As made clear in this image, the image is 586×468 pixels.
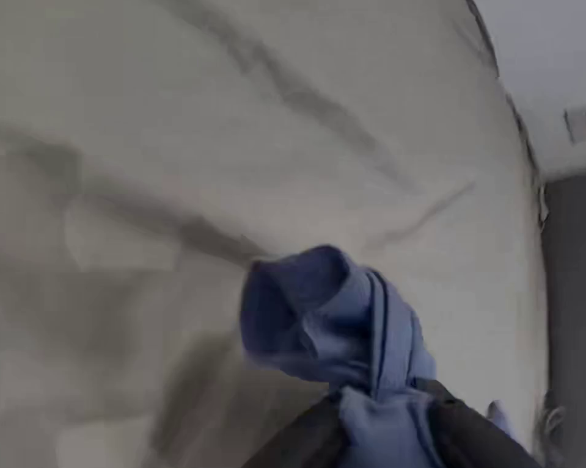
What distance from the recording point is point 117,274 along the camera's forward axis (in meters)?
0.152

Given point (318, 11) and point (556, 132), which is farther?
point (556, 132)

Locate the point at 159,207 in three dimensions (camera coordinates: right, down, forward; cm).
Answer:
(-6.8, -1.3, 17.1)

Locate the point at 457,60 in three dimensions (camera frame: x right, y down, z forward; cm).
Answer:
(32.4, -37.3, 61.2)

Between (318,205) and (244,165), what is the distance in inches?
2.63

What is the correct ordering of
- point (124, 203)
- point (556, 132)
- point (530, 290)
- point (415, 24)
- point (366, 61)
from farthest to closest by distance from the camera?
point (556, 132)
point (530, 290)
point (415, 24)
point (366, 61)
point (124, 203)

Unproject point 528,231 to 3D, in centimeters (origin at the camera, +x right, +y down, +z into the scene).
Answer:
(69.5, -0.8, 86.8)

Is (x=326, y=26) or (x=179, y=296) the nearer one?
(x=179, y=296)

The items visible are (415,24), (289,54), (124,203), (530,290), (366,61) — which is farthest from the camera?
(530,290)

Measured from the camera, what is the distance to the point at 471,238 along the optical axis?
18.68 inches

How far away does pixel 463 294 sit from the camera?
42.1 centimetres

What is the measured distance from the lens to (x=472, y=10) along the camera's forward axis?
3.041 feet

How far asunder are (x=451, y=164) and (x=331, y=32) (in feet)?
0.890

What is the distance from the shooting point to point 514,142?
947 millimetres

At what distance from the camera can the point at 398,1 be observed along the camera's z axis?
43.6 cm

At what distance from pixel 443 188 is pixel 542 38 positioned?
39.85 inches

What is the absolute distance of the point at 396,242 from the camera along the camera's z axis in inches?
12.63

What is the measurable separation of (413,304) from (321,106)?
0.674 ft

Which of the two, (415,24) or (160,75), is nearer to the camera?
(160,75)

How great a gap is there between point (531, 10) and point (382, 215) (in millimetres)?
1143

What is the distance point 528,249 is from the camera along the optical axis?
82.6cm

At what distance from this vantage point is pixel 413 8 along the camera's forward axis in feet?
1.572

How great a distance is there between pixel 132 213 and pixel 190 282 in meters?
0.045
